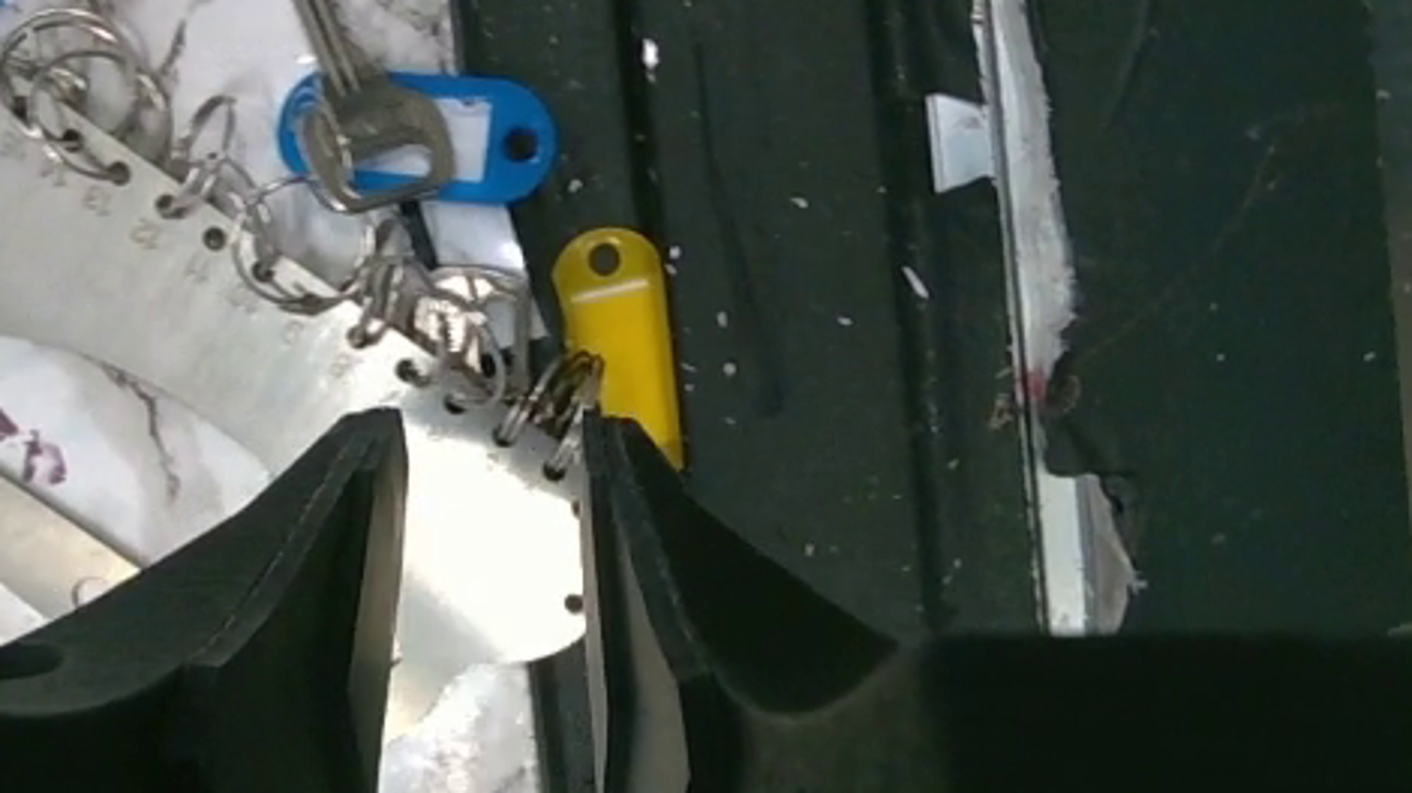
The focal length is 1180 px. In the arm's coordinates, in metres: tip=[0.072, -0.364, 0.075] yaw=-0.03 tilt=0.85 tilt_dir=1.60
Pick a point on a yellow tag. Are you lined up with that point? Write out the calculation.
Yellow tag: at (611, 280)
Spot straight below the gripper: (527, 392)
Offset right in the picture ~ 0.014 m
Offset up in the picture ~ 0.019 m
Picture right, in the arm's axes = (cos(yaw), sin(yaw)) = (cos(-0.03), sin(-0.03)) = (1.000, -0.030)
Picture up, in the arm's axes = (-sin(yaw), cos(yaw)) = (0.030, 1.000)
Move = offset right * picture right + offset up * picture up = 0.014 * (1.000, -0.030) + 0.019 * (0.030, 1.000) = (0.015, 0.019) m
New position = tip + move = (0.072, -0.364) + (0.015, 0.019) = (0.087, -0.345) m
Distance to move = sqrt(0.015**2 + 0.019**2) = 0.024 m
Lined up (within 0.02 m)? 0.024 >= 0.02, so no
